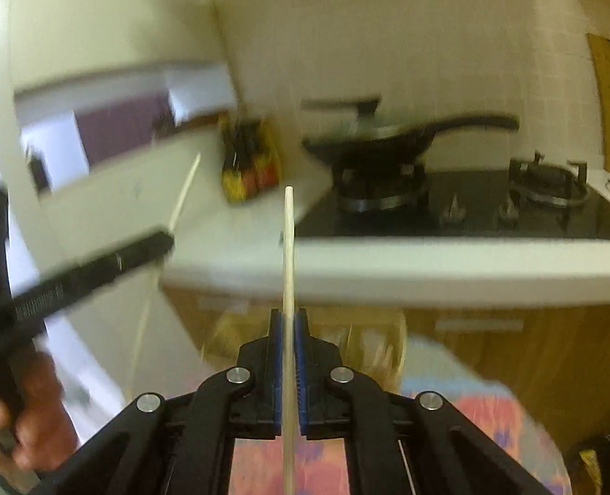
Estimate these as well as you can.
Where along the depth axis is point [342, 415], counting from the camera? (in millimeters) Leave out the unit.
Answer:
68
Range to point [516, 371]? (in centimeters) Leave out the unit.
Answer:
35.4
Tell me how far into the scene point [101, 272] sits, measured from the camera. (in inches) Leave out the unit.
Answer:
4.4
